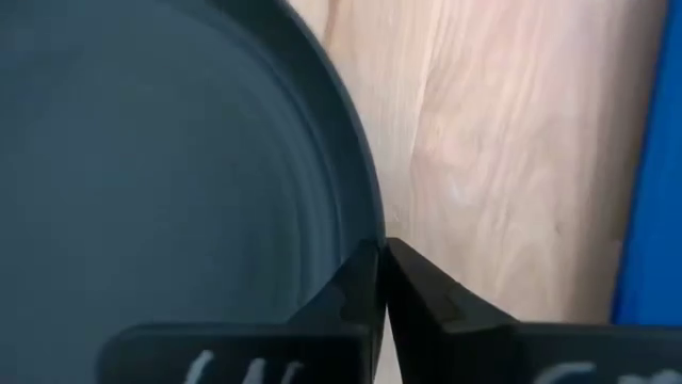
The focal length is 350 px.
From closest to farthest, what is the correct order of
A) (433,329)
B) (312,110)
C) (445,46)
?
(433,329) → (312,110) → (445,46)

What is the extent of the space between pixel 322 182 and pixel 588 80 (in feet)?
0.430

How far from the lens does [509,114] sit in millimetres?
156

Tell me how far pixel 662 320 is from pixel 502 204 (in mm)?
79

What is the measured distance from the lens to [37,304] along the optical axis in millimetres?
155

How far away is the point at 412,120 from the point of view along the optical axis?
157 millimetres

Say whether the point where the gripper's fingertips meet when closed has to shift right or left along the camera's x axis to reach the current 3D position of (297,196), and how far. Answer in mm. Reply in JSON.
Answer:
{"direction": "left", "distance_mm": 29}

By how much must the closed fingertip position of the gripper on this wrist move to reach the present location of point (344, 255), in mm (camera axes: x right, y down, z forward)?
(-10, 5, 24)

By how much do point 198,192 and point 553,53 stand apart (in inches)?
6.76

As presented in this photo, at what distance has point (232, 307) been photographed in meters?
0.145

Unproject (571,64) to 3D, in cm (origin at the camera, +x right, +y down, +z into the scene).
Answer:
(10.5, -5.9, 15.6)

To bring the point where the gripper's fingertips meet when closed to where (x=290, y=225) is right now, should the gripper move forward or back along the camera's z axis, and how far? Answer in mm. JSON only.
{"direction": "forward", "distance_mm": 32}

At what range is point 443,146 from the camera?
15.6 cm

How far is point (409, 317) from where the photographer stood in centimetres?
7.2

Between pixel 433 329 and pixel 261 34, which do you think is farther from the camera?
pixel 261 34

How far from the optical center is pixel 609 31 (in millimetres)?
157

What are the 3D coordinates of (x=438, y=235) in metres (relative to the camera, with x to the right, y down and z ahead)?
(0.043, 0.019, 0.154)

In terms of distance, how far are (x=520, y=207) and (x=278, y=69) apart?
12.1cm

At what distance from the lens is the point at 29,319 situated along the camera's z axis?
155 mm

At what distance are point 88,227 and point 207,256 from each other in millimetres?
58

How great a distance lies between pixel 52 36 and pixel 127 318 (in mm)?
131

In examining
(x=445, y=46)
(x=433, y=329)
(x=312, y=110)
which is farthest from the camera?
(x=445, y=46)

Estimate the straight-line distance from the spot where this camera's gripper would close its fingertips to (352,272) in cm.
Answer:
3.2

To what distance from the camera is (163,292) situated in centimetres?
15.0

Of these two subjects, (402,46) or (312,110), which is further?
(402,46)

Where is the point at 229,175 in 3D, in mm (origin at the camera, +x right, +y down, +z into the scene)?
(-48, -8, 146)
